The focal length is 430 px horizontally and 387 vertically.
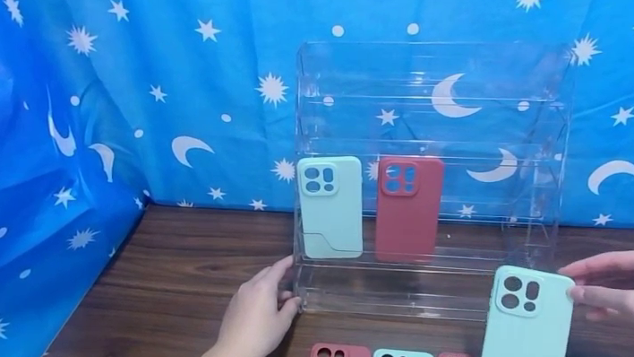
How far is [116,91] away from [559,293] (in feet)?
2.081

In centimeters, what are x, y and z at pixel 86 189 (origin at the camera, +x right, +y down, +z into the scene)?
(-30.0, 1.6, 57.3)

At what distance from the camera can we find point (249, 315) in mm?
471

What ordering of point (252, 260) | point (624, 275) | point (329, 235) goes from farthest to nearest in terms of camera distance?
1. point (252, 260)
2. point (329, 235)
3. point (624, 275)

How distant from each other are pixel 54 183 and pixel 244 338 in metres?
0.295

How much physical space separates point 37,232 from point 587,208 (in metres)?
0.756

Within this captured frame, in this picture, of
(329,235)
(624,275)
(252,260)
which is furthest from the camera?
(252,260)

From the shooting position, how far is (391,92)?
1.894 ft

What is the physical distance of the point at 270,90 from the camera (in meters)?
0.596

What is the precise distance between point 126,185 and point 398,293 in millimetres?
491

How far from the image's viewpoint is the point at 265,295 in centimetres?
48.8

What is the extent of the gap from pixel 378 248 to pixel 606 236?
1.441 ft

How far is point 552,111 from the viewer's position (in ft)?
1.791

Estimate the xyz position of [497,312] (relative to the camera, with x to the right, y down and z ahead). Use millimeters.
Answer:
(187, 154, 433)

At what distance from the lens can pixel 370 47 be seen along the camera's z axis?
54.1cm

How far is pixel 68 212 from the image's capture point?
535 mm

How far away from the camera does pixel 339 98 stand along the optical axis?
592mm

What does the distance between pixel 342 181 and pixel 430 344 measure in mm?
254

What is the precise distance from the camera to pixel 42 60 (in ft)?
1.760

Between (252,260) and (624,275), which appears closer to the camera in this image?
(624,275)

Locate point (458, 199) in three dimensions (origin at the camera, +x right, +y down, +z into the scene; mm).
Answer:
(229, 38, 682)
